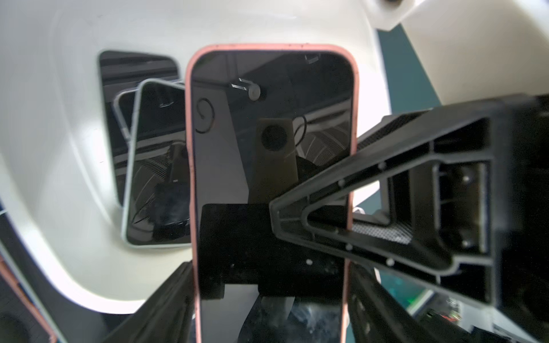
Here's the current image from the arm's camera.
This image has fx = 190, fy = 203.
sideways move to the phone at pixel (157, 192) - left by 10 cm
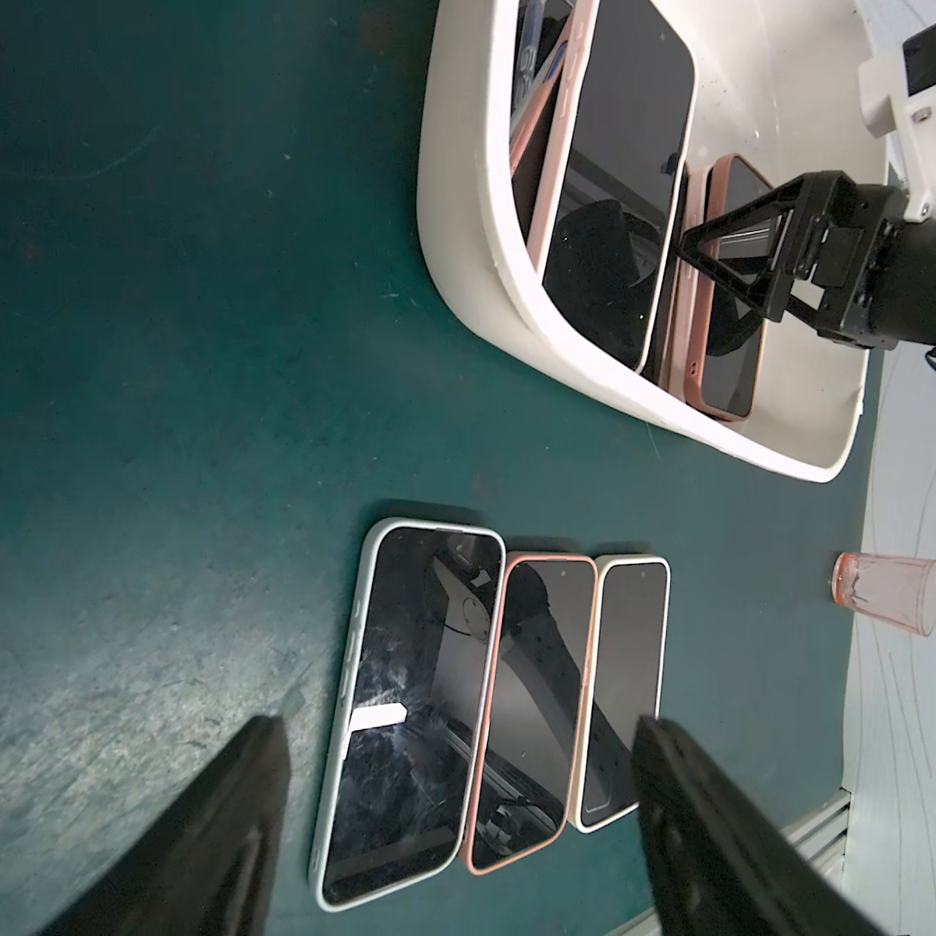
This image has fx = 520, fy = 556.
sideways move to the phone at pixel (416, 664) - left by 2 cm
